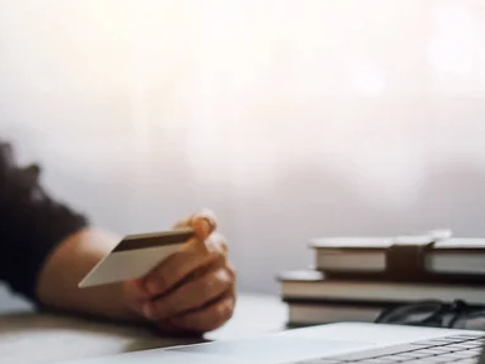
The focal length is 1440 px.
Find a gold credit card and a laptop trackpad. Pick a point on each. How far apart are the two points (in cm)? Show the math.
Gold credit card: pixel (136, 256), depth ≈ 92.4 cm
Laptop trackpad: pixel (275, 349), depth ≈ 74.5 cm
Difference in the image plane ≈ 8.4 cm
Depth difference = 92.4 - 74.5 = 17.9 cm
Straight-line distance = sqrt(difference in the image plane^2 + depth difference^2) = sqrt(8.4^2 + 17.9^2) = 19.8 cm
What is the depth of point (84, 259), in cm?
118.0
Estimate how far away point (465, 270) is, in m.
0.958
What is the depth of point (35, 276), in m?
1.236
